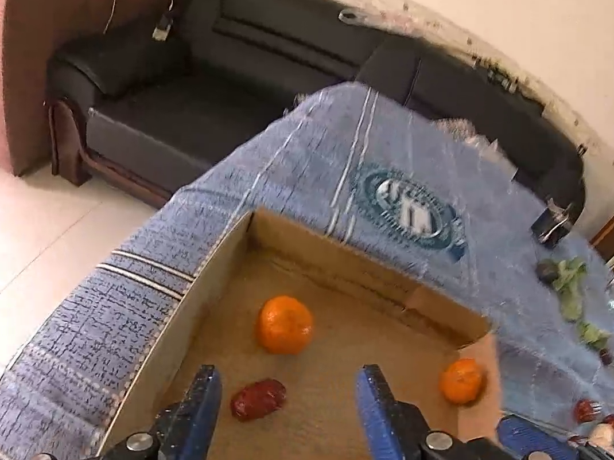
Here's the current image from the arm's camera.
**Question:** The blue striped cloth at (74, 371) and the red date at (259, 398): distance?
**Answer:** ~98 mm

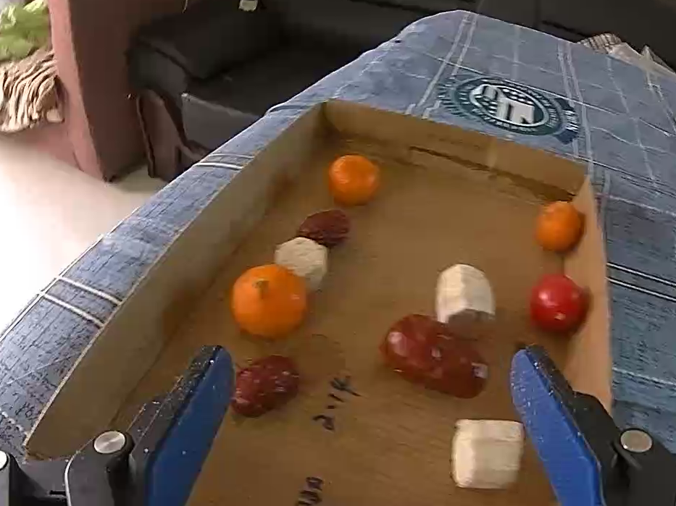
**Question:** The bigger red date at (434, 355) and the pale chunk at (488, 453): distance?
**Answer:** ~49 mm

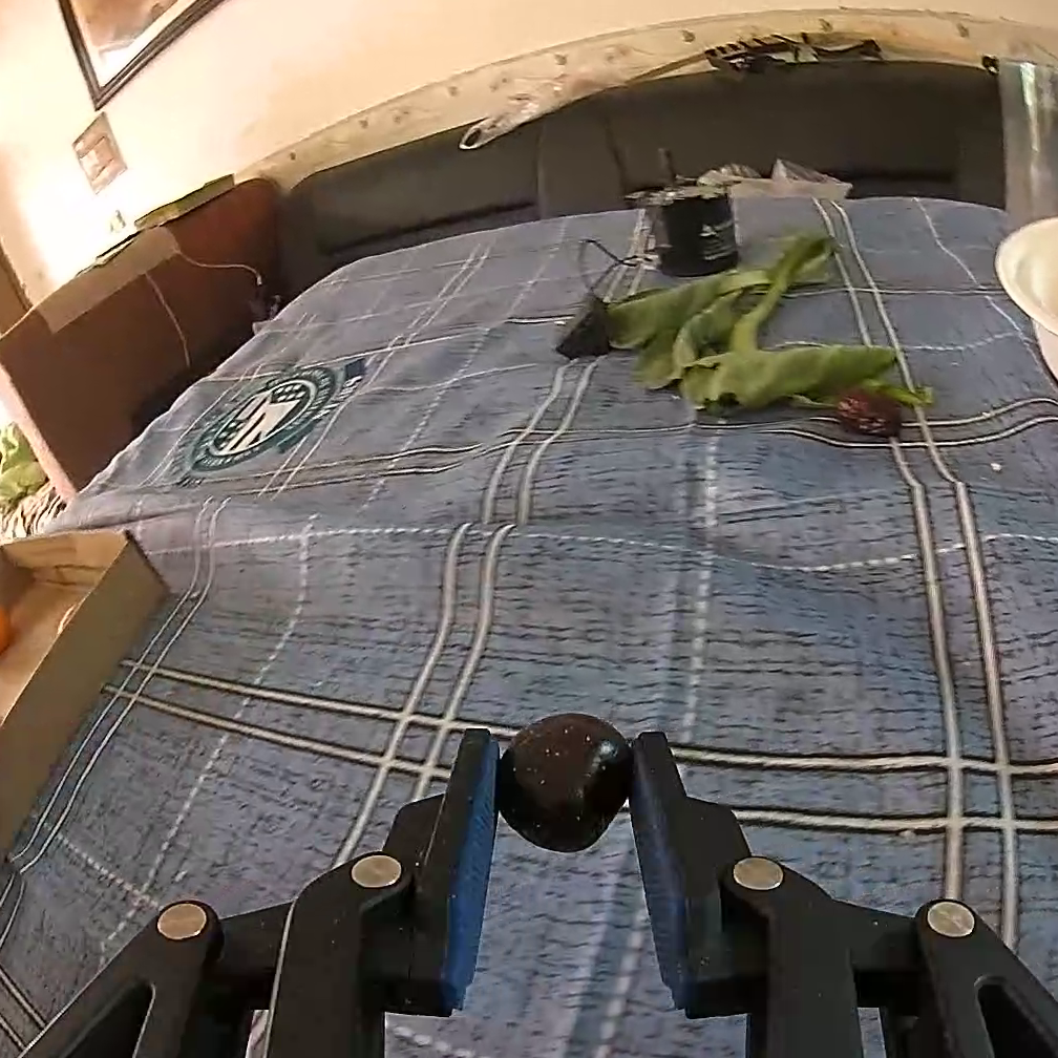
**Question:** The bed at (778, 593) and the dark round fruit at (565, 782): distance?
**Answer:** ~100 mm

